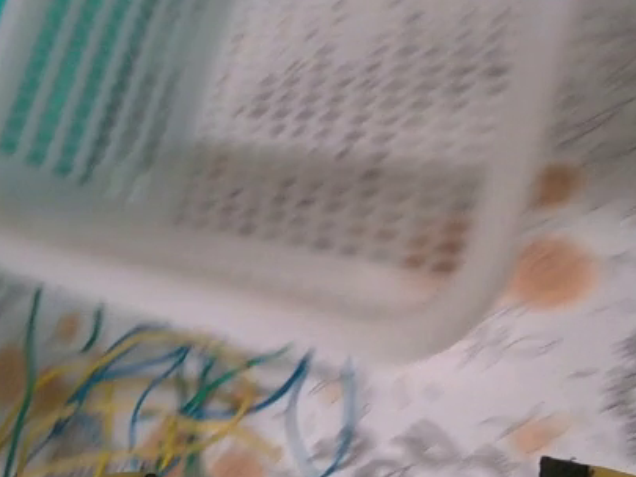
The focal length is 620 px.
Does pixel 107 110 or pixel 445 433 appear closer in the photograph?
pixel 445 433

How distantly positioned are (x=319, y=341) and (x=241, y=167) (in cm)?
18.4

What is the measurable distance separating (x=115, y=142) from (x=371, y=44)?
0.146 metres

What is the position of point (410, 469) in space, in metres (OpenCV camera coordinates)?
(0.039, 0.098, 0.253)

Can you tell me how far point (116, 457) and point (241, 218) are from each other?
0.145 m

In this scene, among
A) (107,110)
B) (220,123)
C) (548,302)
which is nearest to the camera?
(548,302)

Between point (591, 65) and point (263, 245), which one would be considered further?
point (263, 245)

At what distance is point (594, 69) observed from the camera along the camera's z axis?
265 millimetres

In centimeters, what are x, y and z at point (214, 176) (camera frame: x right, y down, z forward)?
(-5.7, -3.4, 34.7)

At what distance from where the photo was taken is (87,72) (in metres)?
0.325

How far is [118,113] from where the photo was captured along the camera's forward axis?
0.338 meters

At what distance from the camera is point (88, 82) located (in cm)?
32.6

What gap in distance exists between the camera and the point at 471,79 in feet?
0.945

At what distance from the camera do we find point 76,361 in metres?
0.364

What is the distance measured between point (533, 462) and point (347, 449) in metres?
0.080

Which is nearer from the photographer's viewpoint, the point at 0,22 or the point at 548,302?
the point at 548,302

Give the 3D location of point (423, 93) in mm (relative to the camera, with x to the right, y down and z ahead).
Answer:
(51, -70, 299)

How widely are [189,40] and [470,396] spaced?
25.4 cm

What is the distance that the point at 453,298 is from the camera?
0.513 feet

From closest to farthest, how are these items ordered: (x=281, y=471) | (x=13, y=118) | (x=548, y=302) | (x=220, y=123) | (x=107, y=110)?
(x=548, y=302) < (x=281, y=471) < (x=13, y=118) < (x=107, y=110) < (x=220, y=123)

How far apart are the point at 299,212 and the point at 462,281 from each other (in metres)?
0.165

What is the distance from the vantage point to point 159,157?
0.357 metres

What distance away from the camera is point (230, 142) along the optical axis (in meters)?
0.349
